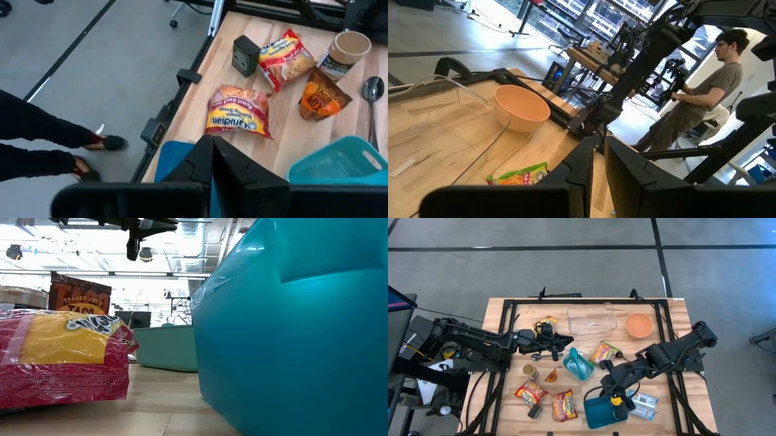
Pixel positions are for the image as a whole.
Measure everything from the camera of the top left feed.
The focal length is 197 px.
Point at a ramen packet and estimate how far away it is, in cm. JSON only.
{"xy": [238, 111], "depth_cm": 38.5}
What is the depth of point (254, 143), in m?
0.408
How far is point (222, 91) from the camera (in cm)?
42.0
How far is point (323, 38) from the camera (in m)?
0.501
